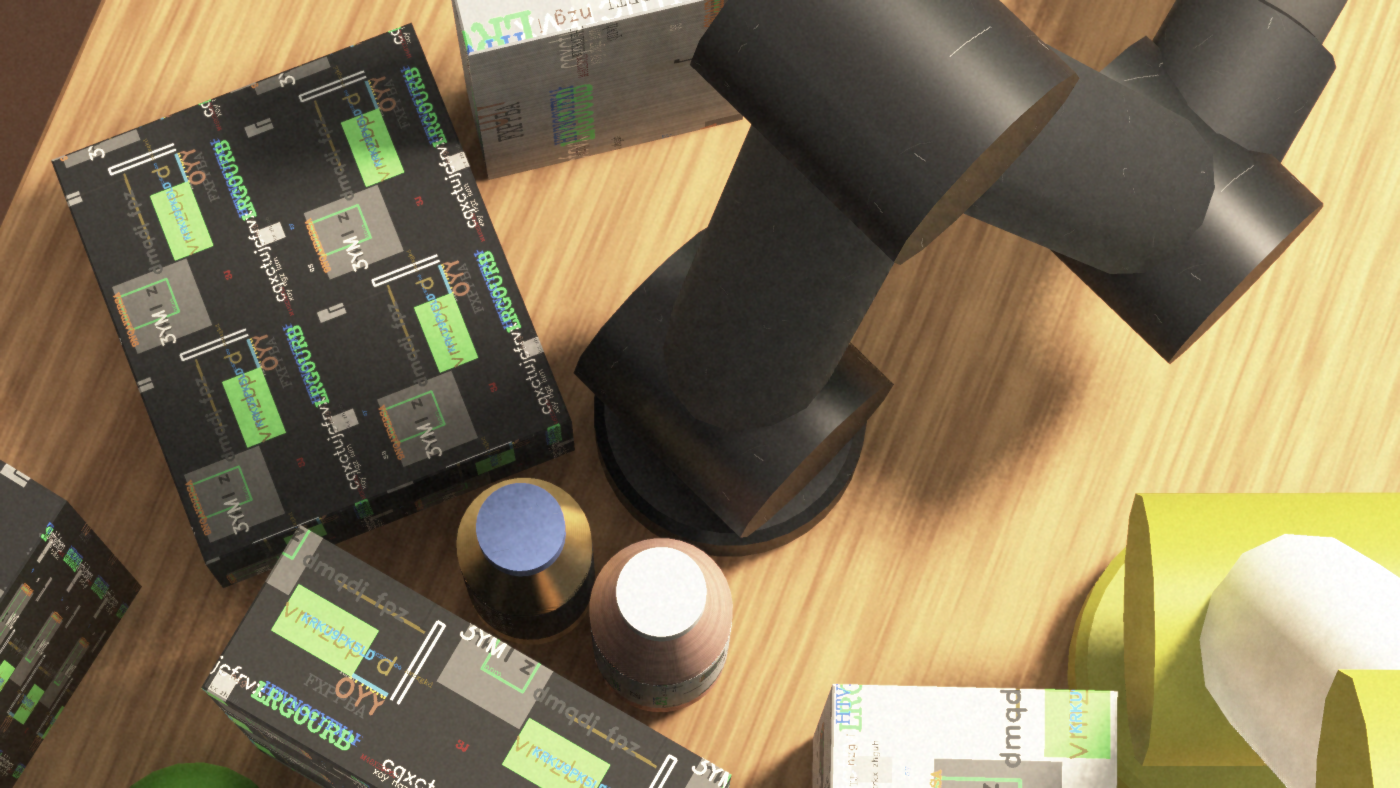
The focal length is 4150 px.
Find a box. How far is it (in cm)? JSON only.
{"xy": [315, 304], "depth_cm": 147.9}
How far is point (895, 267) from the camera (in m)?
1.548
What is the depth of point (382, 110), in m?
1.492
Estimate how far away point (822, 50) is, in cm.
115.5
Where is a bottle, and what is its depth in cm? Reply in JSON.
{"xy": [660, 624], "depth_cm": 137.8}
